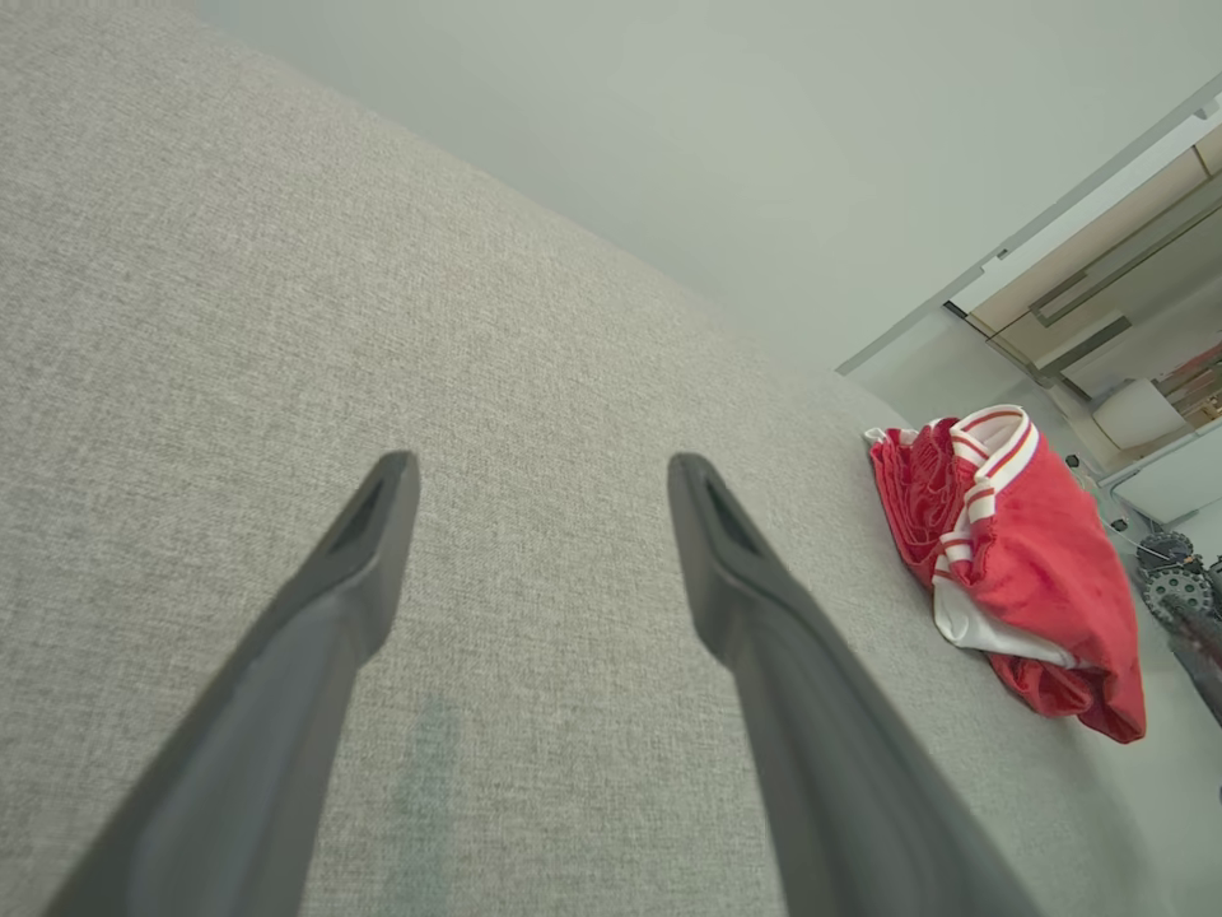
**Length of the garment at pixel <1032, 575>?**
Around 18.5 cm, longest side.

